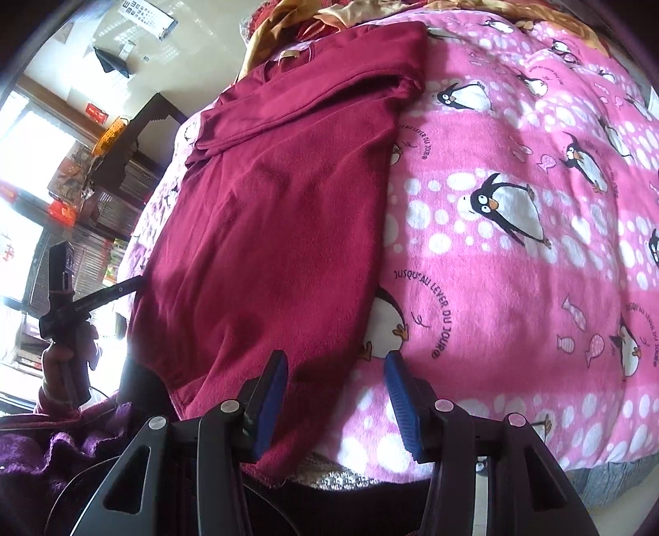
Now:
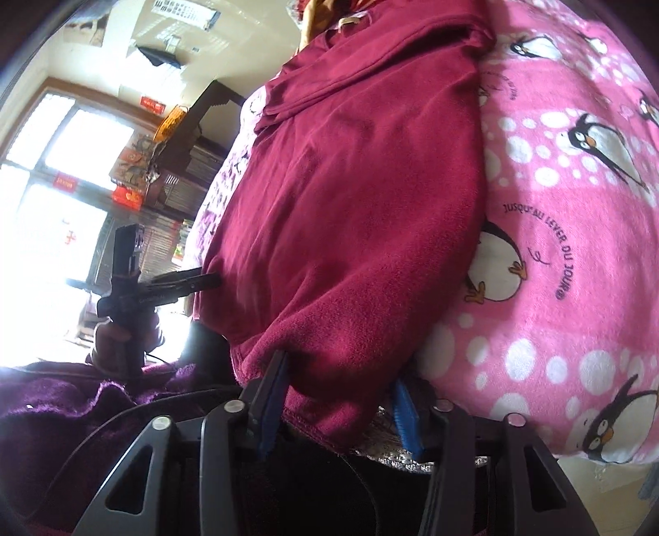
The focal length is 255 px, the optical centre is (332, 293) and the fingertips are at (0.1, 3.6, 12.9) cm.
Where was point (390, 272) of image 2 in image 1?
[296, 336]
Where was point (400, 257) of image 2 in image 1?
[305, 321]
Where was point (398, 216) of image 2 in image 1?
[303, 280]
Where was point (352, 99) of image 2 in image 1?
[275, 147]
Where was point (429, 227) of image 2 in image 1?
[328, 295]
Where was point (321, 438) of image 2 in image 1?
[254, 472]
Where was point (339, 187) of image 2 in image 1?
[254, 243]
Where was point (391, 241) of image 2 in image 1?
[297, 305]
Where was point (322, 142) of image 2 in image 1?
[243, 191]
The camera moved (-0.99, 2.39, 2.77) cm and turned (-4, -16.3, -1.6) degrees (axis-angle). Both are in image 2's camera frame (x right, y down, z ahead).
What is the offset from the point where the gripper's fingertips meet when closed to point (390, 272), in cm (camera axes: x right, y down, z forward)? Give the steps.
Match in image 1: (296, 336)
Lens distortion: small
Without the rotation = (296, 336) rotated by (4, 16.3, 1.6) degrees = (368, 318)
Shift in y = 318 − 272 = 46 px
Pixels from centre = 318 − 293 = 25 px
Depth = (focal length × move down − pixels from centre × move ahead) / shift = (255 × 2.39 − 25 × 2.77) / 46 = (609.45 − 69.25) / 46 = 540.2 / 46 = 11.7 cm
Right of the camera = (x − centre x) × depth / focal length = (390 − 332) × 11.7 / 255 = 2.7 cm
Down from the camera = (y − centre y) × depth / focal length = (272 − 293) × 11.7 / 255 = -1.0 cm
From the fingertips = (right, down, depth) − fingertips = (2.7, -1.0, 11.7) − (0.1, 3.6, 12.9) = (2.6, -4.6, -1.2) cm
Between the fingers? no
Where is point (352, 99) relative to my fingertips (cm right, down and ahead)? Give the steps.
Match in image 1: (275, 147)
Lens distortion: too large to triangulate
Depth ≈ 19.8 cm
Right of the camera ≈ 2.1 cm
Down from the camera ≈ -19.2 cm
From the fingertips = (right, down, depth) − fingertips = (2.1, -19.2, 19.8) − (0.1, 3.6, 12.9) = (2.0, -22.8, 6.9) cm
Between the fingers? no
